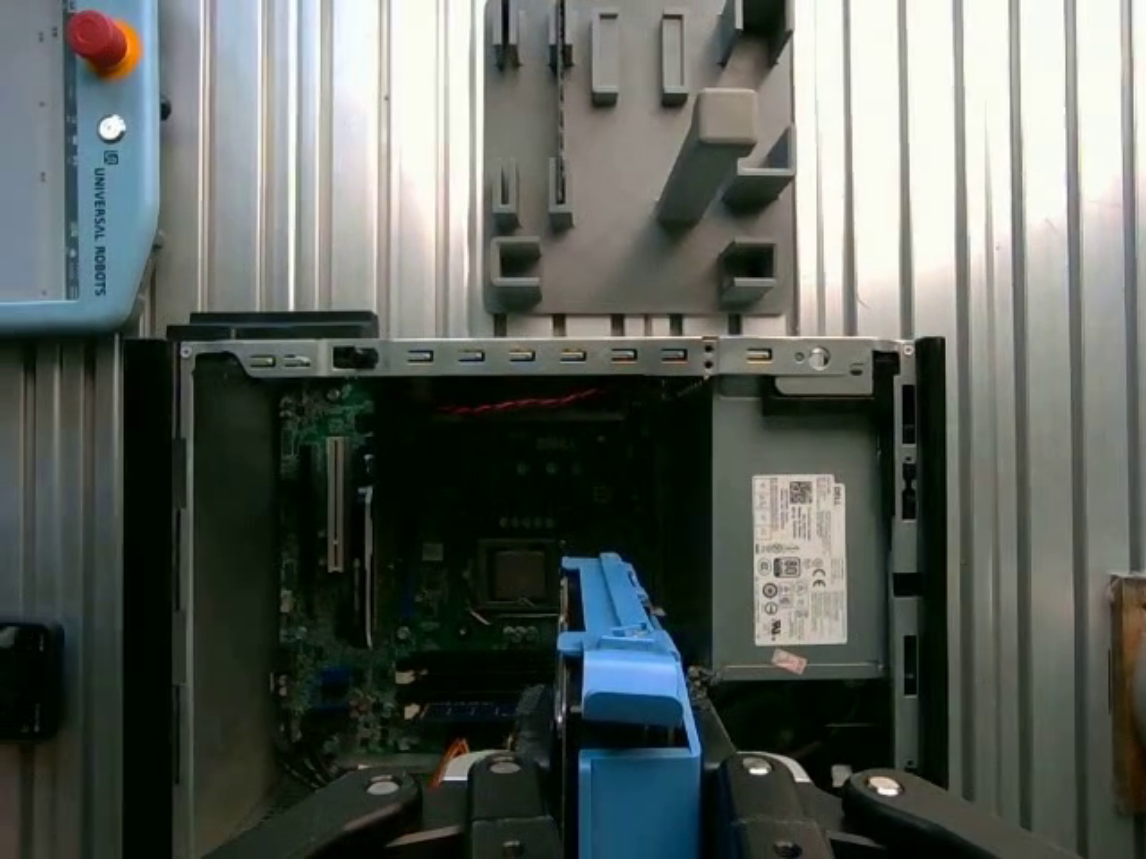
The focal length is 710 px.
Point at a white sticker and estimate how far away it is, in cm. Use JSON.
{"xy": [801, 557], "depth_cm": 32.2}
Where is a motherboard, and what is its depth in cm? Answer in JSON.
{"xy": [486, 573], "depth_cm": 45.5}
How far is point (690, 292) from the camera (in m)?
0.476
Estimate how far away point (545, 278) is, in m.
0.473
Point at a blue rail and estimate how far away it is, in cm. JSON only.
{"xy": [618, 700], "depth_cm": 12.0}
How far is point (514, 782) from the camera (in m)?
0.105
